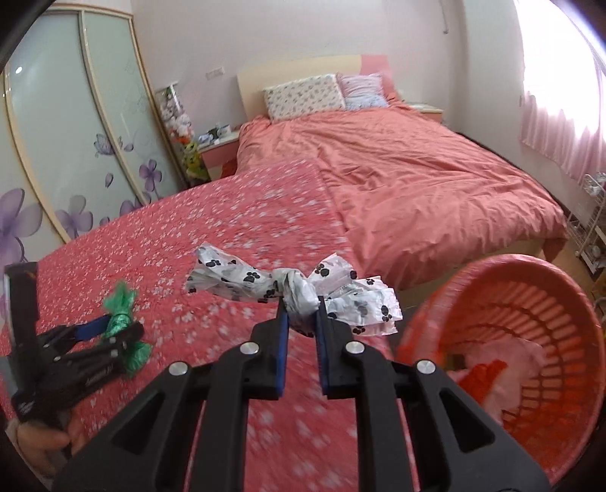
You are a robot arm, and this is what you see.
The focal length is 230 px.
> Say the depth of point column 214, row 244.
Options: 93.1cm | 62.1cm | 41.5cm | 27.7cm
27.7cm
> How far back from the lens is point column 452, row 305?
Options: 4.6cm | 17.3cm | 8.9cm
17.3cm
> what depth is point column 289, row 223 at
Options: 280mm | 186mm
280mm
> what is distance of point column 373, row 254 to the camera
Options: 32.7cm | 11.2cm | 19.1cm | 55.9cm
55.9cm
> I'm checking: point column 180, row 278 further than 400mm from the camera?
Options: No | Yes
No
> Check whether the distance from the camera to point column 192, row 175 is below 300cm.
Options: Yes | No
Yes
